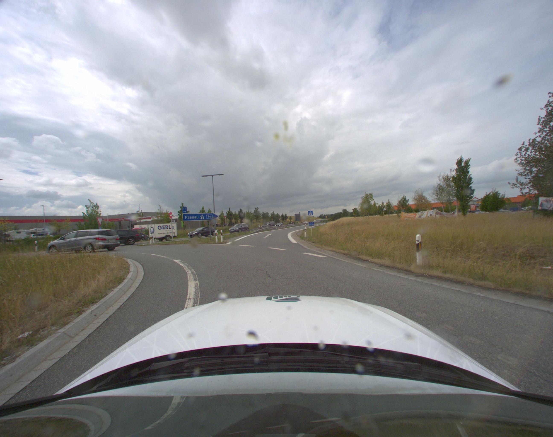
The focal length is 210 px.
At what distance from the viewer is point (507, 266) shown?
5.21 metres

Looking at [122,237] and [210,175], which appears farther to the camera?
[210,175]

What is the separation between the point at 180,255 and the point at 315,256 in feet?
21.7

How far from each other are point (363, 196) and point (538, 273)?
47.6 metres

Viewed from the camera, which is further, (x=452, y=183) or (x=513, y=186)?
(x=452, y=183)

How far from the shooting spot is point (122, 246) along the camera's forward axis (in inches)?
601

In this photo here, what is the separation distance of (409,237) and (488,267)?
15.2 feet

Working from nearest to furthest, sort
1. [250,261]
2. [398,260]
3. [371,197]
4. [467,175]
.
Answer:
[398,260] → [250,261] → [467,175] → [371,197]

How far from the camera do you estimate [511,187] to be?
52.2 ft

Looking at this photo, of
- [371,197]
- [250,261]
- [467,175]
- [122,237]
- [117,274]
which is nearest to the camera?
[117,274]

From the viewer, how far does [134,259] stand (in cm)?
934

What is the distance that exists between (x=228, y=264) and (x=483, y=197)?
54838mm

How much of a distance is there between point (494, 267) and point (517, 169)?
703 inches

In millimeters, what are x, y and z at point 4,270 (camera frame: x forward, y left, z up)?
(5673, 7576, -1425)

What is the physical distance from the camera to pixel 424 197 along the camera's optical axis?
153 feet

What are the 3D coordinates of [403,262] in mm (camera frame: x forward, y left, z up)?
(6203, -3704, -1331)

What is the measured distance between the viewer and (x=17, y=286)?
5.19 m

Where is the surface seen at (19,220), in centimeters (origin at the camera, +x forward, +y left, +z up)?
(6306, 7955, -82)

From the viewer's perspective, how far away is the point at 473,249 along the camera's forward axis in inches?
282

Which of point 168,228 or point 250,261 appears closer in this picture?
point 250,261

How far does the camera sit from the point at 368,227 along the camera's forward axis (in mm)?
18419

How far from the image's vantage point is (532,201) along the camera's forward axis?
49.4ft

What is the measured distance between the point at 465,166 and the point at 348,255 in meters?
21.8
